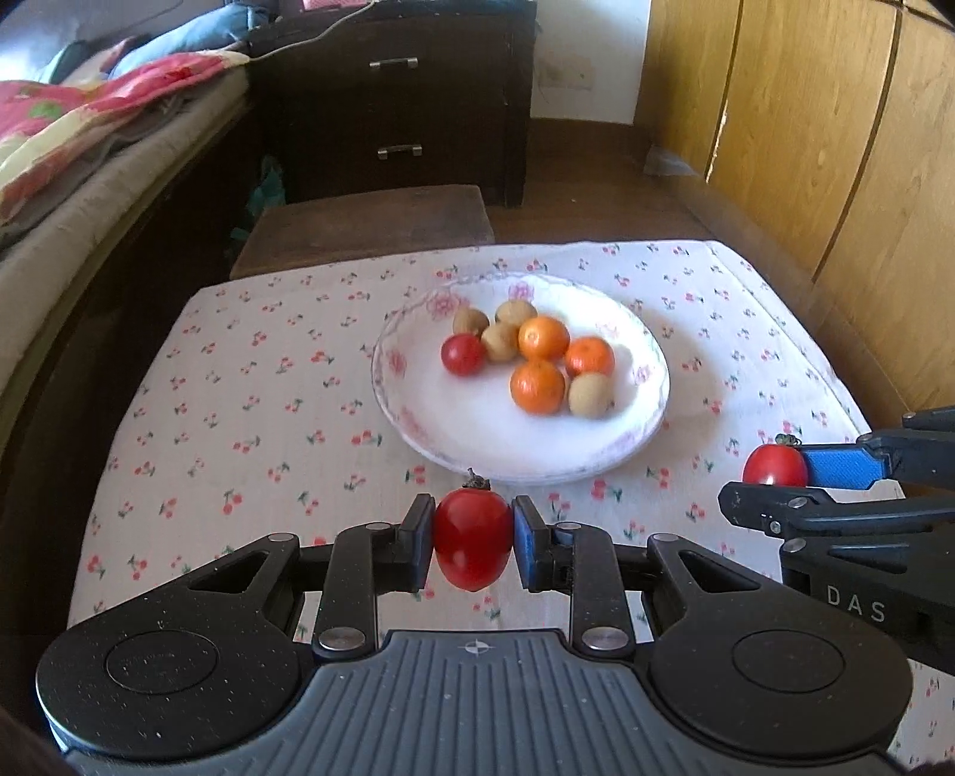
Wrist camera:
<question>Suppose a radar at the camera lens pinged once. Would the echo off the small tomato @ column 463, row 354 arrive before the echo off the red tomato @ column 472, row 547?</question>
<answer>no</answer>
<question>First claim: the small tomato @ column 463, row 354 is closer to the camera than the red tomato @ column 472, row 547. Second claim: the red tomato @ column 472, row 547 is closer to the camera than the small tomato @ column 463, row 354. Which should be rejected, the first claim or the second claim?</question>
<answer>the first claim</answer>
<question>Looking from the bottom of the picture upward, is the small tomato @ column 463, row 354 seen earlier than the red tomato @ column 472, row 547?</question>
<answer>no</answer>
